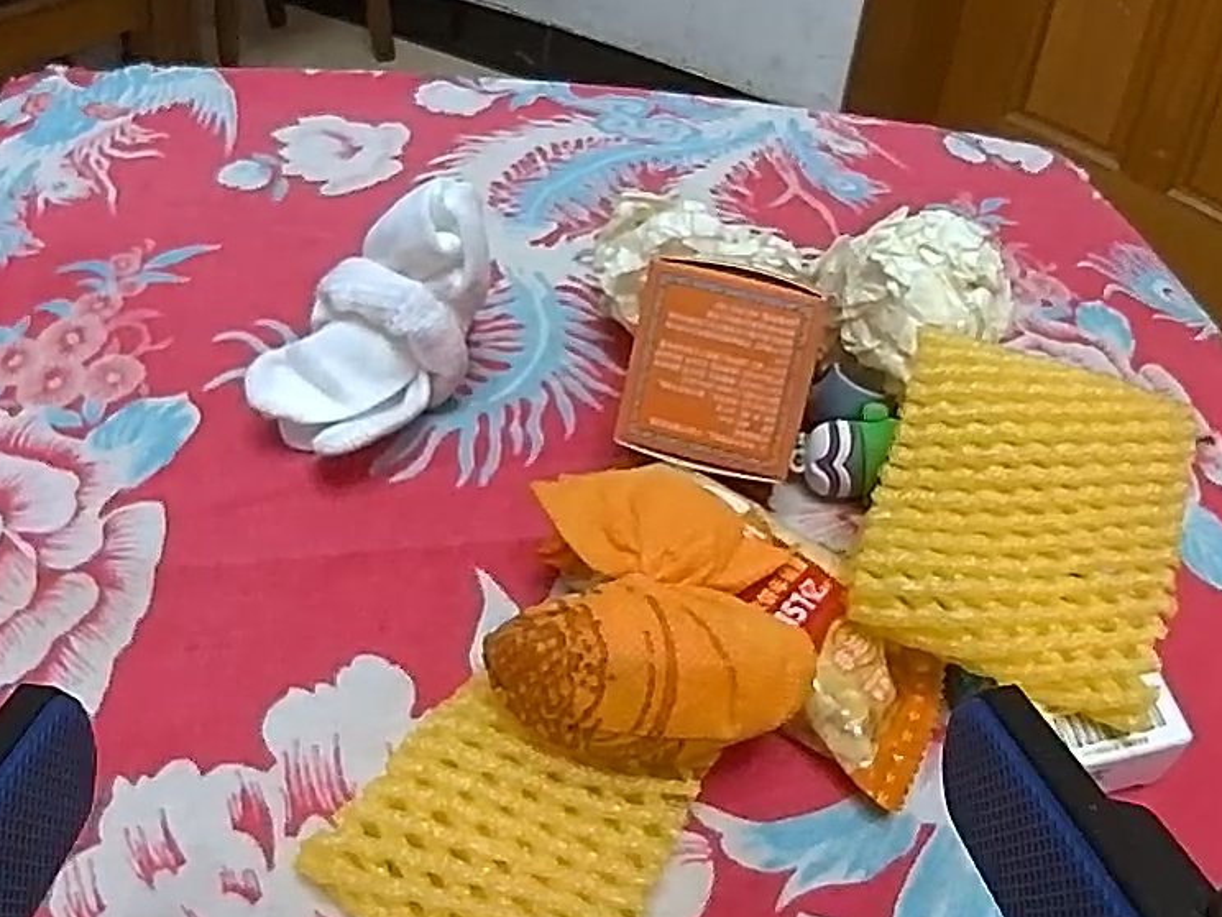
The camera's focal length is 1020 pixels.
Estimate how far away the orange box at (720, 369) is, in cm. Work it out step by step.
True size ≈ 4.6 cm
Edge pixels: (633, 343), (809, 397)
Size in pixels = sqrt((809 - 633)^2 + (397 - 343)^2) = 184 px
Distance = focal length * true size / size in pixels = 1020 * 4.6 / 184 = 25.5 cm
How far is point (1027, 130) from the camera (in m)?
1.536
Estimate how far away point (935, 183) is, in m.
0.452
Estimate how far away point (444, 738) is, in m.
0.192
